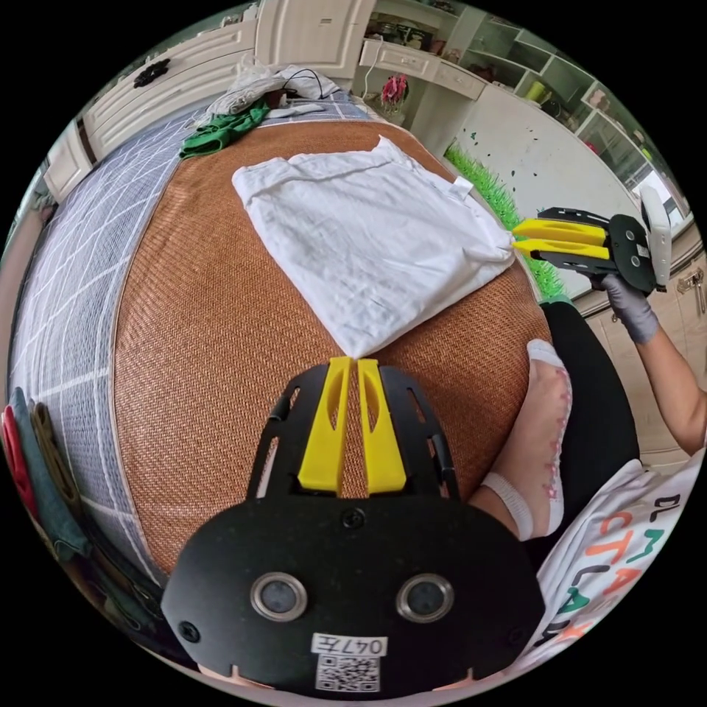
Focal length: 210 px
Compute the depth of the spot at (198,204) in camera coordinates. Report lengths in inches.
12.5 in from the camera.
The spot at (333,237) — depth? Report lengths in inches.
Roughly 12.5 in.
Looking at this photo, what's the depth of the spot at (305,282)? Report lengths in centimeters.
Its depth is about 29.5 cm.
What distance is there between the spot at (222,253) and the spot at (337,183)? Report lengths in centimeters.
I'd say 29.0 cm.
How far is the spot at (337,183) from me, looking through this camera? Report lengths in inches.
About 14.2 in.
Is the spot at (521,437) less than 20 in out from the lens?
yes
